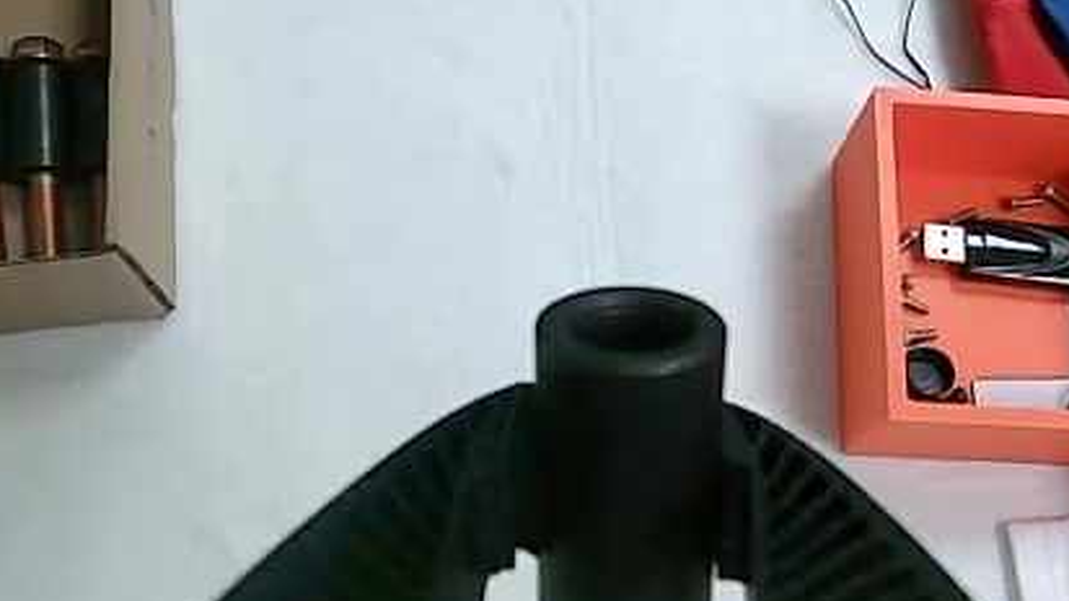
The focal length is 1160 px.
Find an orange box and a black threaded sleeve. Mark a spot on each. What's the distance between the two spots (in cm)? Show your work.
Orange box: pixel (873, 281), depth ≈ 33.8 cm
Black threaded sleeve: pixel (627, 524), depth ≈ 12.9 cm
Gap across the image ≈ 6.9 cm
Depth gap = 33.8 − 12.9 = 20.9 cm
Total distance = √(gap across the image² + depth gap²) = √(6.9² + 20.9²) = 22.0 cm
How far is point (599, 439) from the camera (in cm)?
12.4
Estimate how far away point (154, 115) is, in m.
0.350
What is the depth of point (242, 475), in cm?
34.0
